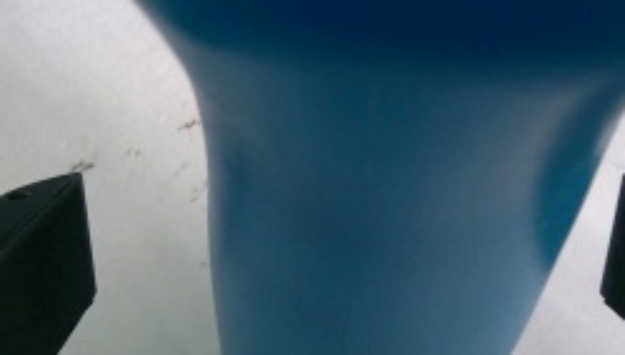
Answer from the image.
What's the depth of point 188,353 in this frame? Tell me briefly. Around 15.4 centimeters.
does point 173,151 sit closer to the lens than point 183,311 does no
Estimate the camera's range to point 168,246. Tell me briefly. Roughly 17.6 centimeters from the viewpoint.
Find out if point 113,343 is farther than 40 centimeters from the camera no
